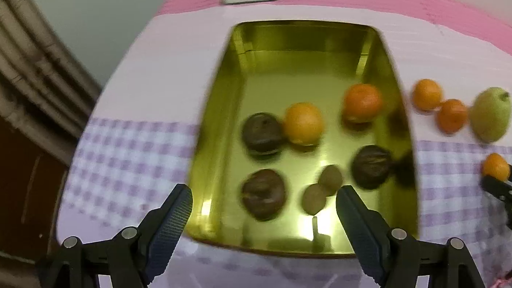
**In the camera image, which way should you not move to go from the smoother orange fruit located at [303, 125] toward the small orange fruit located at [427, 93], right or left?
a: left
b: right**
a

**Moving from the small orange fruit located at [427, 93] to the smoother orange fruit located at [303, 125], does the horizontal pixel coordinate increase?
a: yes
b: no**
b

